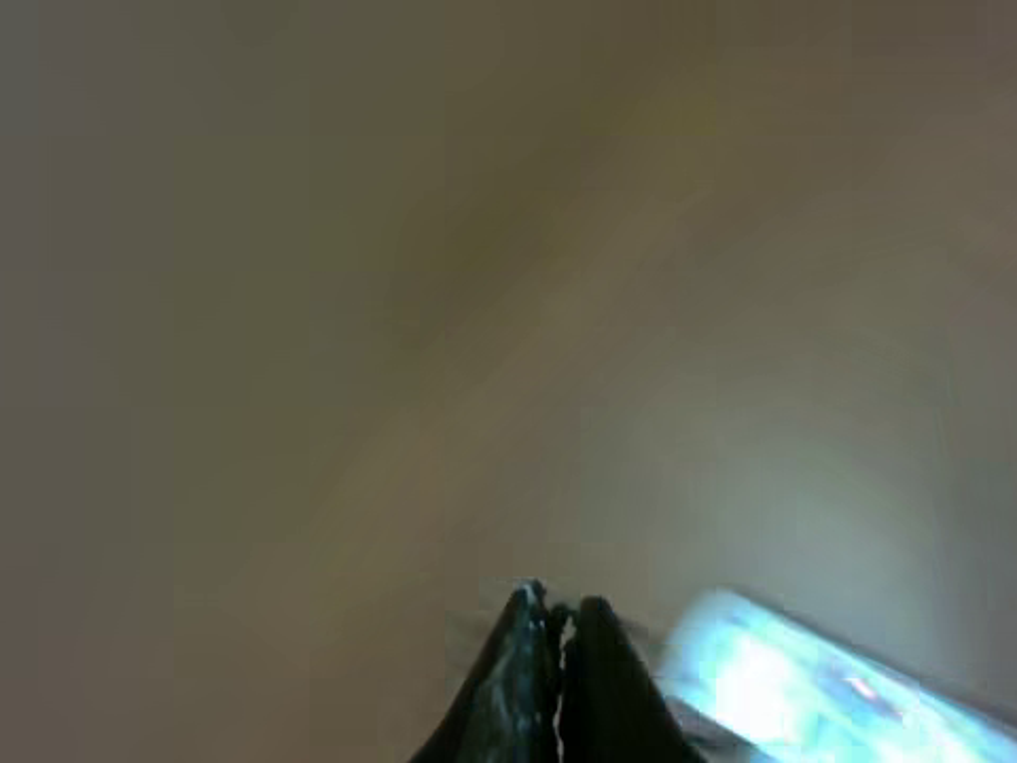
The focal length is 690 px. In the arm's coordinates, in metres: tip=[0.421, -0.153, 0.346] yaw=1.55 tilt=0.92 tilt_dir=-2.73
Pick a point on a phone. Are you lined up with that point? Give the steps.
Phone: pixel (776, 681)
Spot straight below the gripper: (878, 648)
Error right in the picture ≈ -0.052 m
Error up in the picture ≈ -0.016 m
Picture right, in the arm's axes = (cos(yaw), sin(yaw)) = (cos(1.55), sin(1.55)) = (0.021, 1.000)
Picture up, in the arm's axes = (-sin(yaw), cos(yaw)) = (-1.000, 0.021)
Move = error right × picture right + error up × picture up = -0.052 × (0.021, 1.000) + (-0.016) × (-1.000, 0.021) = (0.015, -0.052) m
Goal = tip + move = (0.421, -0.153) + (0.015, -0.052) = (0.436, -0.205) m
Length of the move = √(0.015² + (-0.052)²) = 0.054 m
Lined up (within 0.02 m)? 0.054 ≥ 0.02, so no
